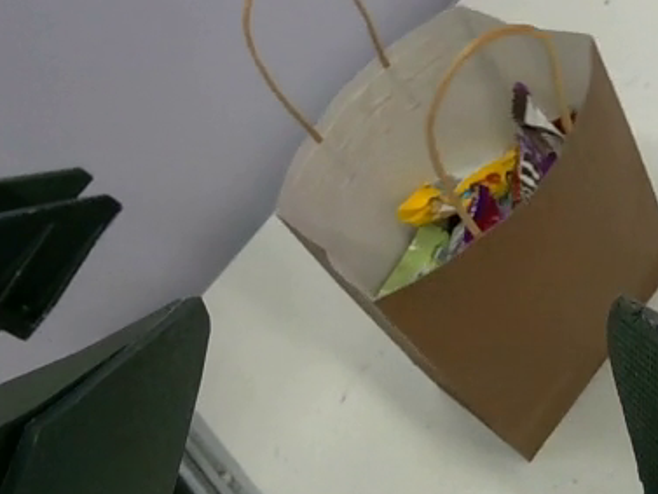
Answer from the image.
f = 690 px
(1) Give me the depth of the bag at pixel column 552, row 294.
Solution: 42.2 cm
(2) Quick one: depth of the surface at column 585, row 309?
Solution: 46.3 cm
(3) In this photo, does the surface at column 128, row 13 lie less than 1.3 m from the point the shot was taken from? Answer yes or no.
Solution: yes
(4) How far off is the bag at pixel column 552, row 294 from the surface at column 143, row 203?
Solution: 52.2 cm
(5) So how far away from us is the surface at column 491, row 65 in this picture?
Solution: 48.3 cm
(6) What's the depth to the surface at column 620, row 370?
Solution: 13.8 cm
